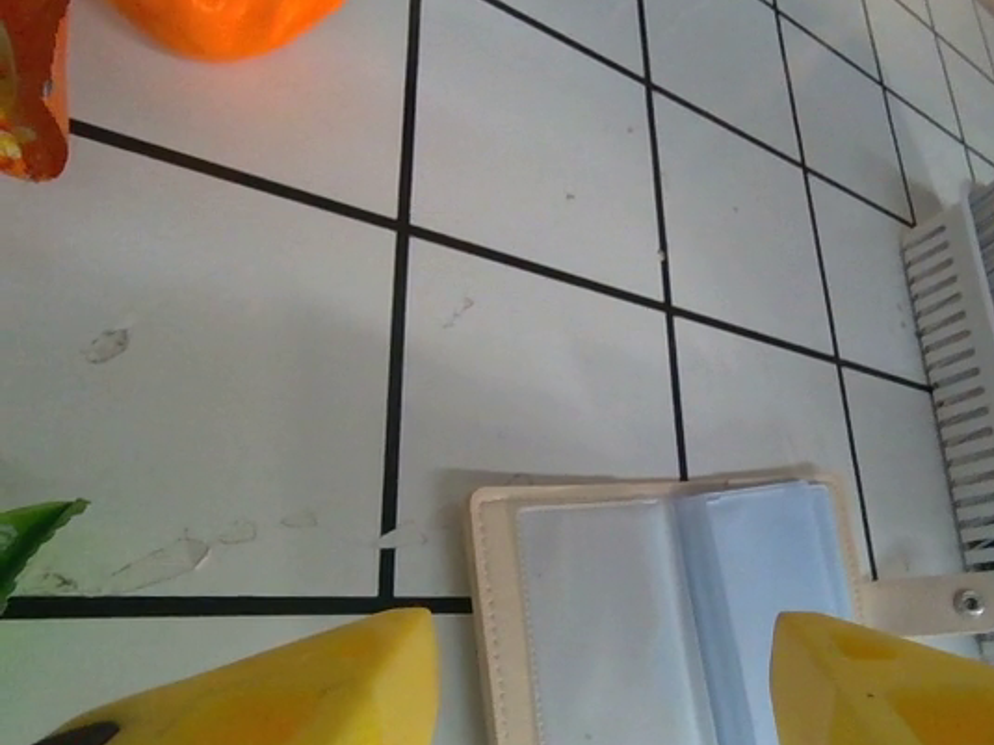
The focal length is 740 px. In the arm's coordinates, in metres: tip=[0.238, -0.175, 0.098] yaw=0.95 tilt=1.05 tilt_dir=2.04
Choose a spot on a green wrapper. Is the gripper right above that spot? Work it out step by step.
Green wrapper: pixel (30, 524)
Where the gripper would land: (340, 669)
Gap right in the image: about -0.061 m
Gap up in the image: about 0.020 m
Image right, in the arm's axes = (cos(yaw), sin(yaw)) = (cos(0.95), sin(0.95)) = (0.582, 0.813)
Image up, in the arm's axes = (-sin(yaw), cos(yaw)) = (-0.813, 0.582)
Move = gap right * image right + gap up * image up = -0.061 * (0.582, 0.813) + 0.020 * (-0.813, 0.582) = (-0.052, -0.038) m
Goal = tip + move = (0.238, -0.175) + (-0.052, -0.038) = (0.186, -0.213) m
Distance to move = sqrt((-0.052)^2 + (-0.038)^2) = 0.064 m
Lined up (within 0.02 m)? 0.064 >= 0.02, so no
